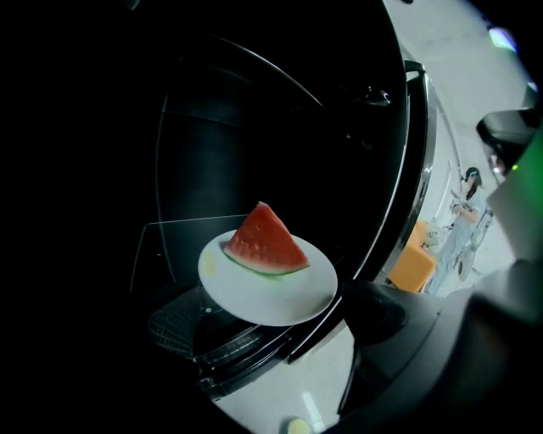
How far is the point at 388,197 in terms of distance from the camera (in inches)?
6.86

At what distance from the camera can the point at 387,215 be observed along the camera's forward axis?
18.1 centimetres

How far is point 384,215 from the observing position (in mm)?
183

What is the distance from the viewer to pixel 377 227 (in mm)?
192
